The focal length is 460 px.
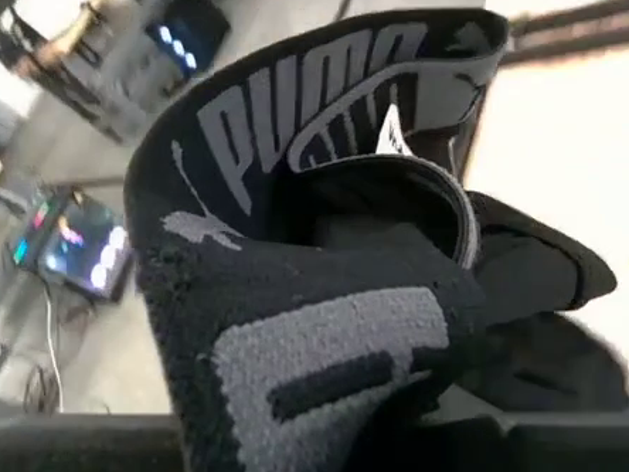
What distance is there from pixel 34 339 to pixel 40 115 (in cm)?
222.9

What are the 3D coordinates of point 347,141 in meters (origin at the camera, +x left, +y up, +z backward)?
(-0.010, 0.029, -0.141)

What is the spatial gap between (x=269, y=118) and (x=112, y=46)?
3.542m

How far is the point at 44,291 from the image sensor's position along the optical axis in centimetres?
277.1

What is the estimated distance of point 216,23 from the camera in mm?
3358

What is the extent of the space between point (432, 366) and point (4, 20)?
348.8cm

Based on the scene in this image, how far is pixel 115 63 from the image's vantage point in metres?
3.134

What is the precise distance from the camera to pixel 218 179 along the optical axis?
0.356ft

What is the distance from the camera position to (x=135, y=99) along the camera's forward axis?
10.903 ft

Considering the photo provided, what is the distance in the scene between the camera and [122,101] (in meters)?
3.206

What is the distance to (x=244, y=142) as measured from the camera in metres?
0.116

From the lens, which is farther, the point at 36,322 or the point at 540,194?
the point at 36,322

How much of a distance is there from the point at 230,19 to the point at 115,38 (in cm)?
89.1

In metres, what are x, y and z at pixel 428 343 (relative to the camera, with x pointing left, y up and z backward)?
(-0.016, -0.015, -0.065)

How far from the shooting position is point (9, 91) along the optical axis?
3.586 m

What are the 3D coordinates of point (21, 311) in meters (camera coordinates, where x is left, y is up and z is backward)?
(1.842, -0.472, -2.748)

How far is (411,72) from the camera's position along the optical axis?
0.145 meters

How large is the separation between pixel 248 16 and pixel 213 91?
11.950 feet

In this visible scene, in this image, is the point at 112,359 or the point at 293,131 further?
the point at 112,359

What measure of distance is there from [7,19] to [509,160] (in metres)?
3.204

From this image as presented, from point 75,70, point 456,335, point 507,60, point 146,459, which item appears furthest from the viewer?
point 75,70

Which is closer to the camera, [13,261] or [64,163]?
[13,261]

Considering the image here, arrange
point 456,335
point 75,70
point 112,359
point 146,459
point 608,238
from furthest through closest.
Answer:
point 75,70
point 112,359
point 608,238
point 456,335
point 146,459
